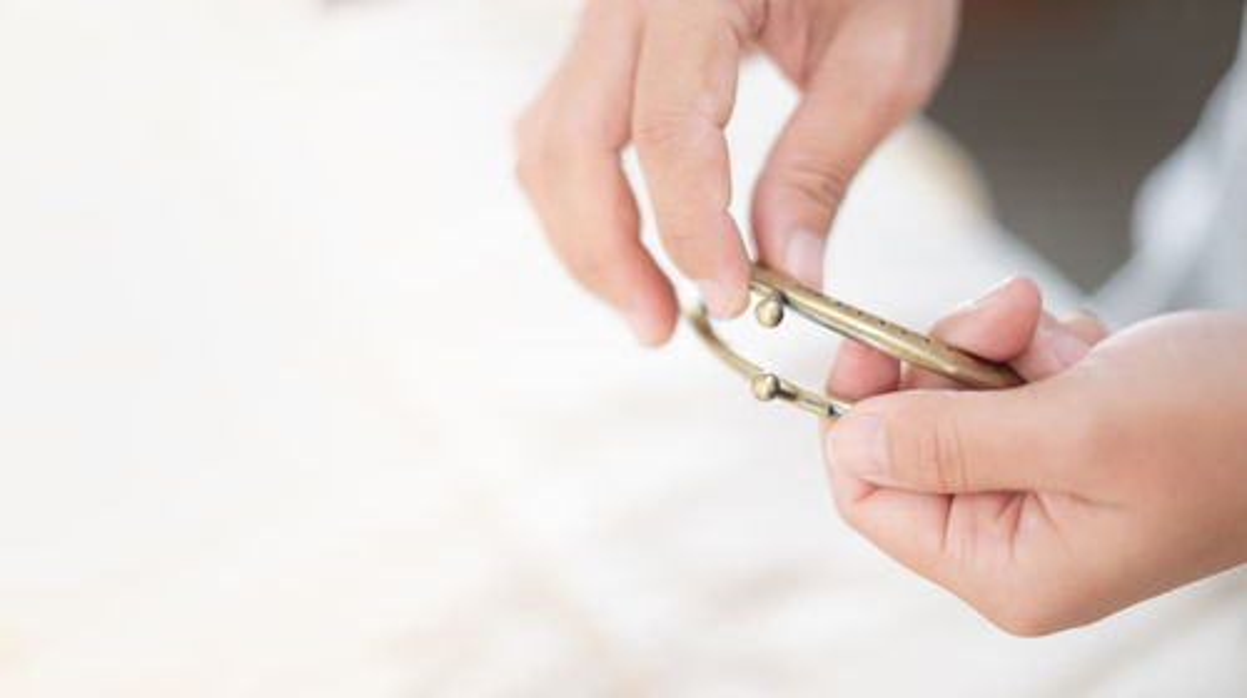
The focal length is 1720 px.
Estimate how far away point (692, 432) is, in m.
0.525
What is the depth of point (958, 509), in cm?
41.5
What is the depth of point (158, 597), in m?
0.481
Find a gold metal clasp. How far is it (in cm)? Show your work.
Location: (846, 327)
Endpoints: (689, 317), (1021, 380)
Span in the image = √((1021 − 689)² + (380 − 317)²) = 338 px
Real span ≈ 7.8 cm
Distance = focal length × real span / span in the image = 1720 × 7.8 / 338 = 39.7 cm
